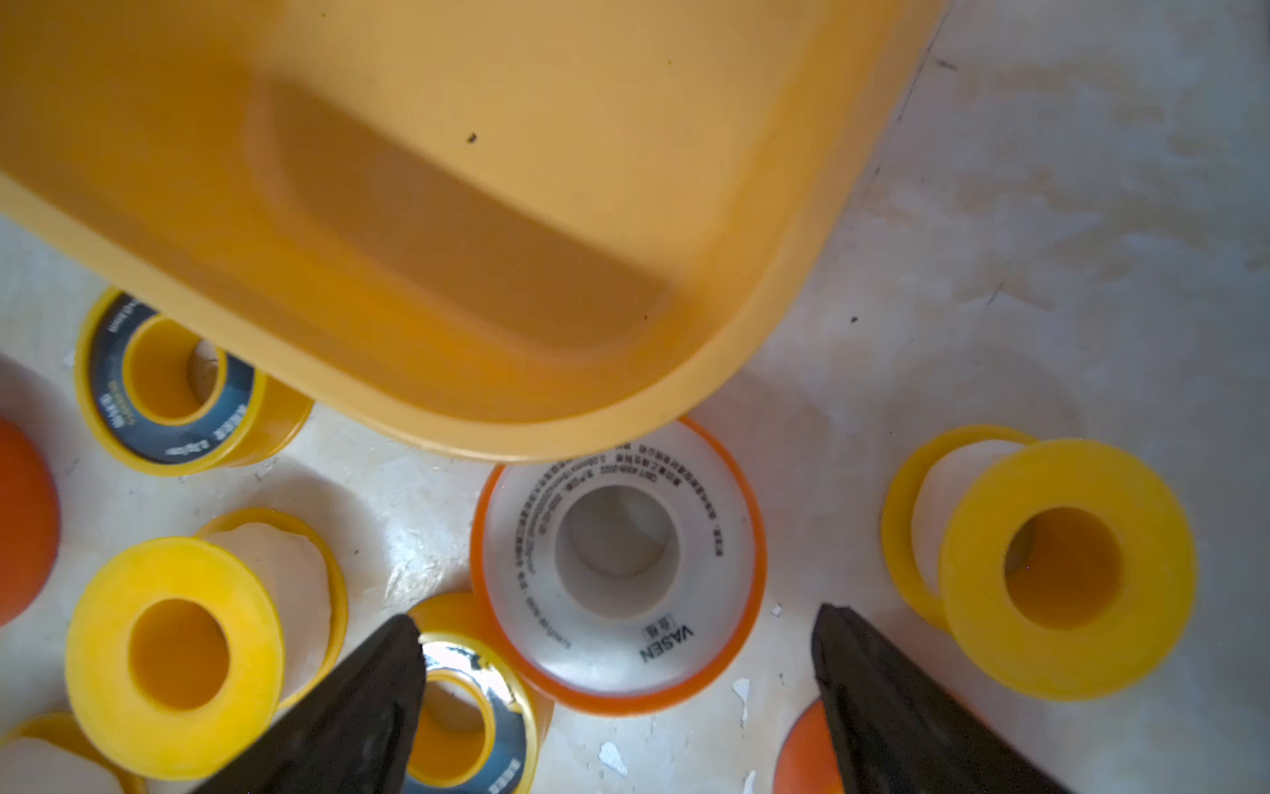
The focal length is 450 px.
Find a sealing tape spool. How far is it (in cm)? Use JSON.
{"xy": [619, 638], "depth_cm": 11.1}
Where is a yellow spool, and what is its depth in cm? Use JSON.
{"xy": [1069, 626], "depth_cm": 10.6}
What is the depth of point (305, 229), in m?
0.13
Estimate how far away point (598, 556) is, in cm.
13.3
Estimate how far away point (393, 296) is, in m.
0.13
